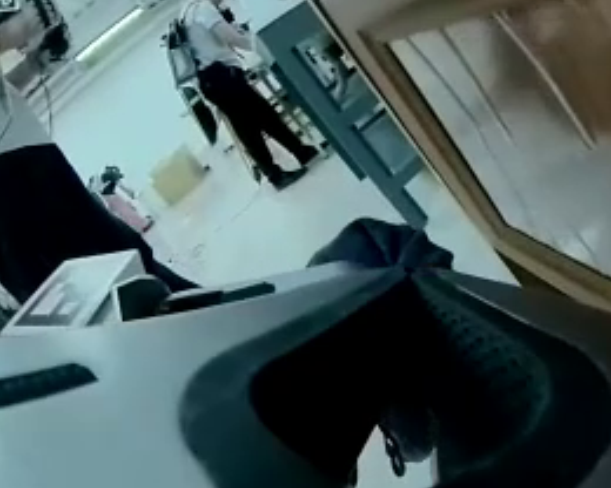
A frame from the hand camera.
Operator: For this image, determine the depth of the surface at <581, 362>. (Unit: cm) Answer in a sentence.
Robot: I'd estimate 6.0 centimetres.
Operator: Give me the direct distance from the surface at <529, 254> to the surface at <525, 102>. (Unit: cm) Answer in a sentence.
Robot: I get 17.6 centimetres.
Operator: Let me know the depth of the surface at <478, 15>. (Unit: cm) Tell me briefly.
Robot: 9.2 centimetres.
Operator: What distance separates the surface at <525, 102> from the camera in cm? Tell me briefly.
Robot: Estimated at 11.4 centimetres.
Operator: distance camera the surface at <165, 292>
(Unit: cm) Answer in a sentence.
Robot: It's about 18.7 centimetres away.
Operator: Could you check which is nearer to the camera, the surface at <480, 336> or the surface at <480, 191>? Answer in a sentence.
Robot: It's the surface at <480, 336>.
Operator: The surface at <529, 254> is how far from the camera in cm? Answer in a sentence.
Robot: That's 25.1 centimetres.
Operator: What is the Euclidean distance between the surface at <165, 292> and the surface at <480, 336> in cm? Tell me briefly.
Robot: 15.1 centimetres or so.
